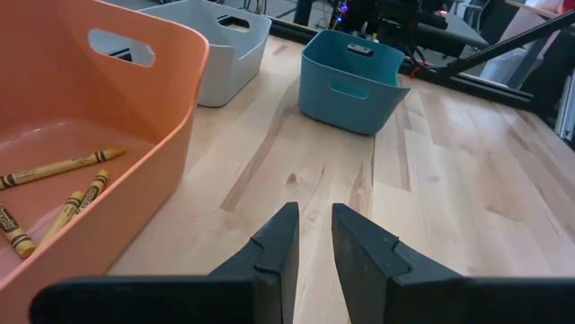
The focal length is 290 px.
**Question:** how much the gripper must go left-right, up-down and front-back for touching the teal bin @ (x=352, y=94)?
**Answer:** right: 6.6 cm, up: 1.4 cm and forward: 27.0 cm

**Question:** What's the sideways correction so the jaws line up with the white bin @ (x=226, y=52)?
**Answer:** left: 8.3 cm

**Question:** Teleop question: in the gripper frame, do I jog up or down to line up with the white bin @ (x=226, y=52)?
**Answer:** up

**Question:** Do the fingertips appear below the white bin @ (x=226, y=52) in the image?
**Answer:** yes

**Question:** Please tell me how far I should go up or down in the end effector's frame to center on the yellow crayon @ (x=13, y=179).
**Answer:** down: 2.8 cm

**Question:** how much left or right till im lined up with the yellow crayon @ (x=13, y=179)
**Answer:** left: 21.7 cm

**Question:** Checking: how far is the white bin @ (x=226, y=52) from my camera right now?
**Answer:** approximately 32.7 cm

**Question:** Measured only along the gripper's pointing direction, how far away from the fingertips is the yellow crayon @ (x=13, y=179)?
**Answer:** approximately 10.1 cm

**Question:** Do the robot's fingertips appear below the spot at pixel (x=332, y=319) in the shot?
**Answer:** no

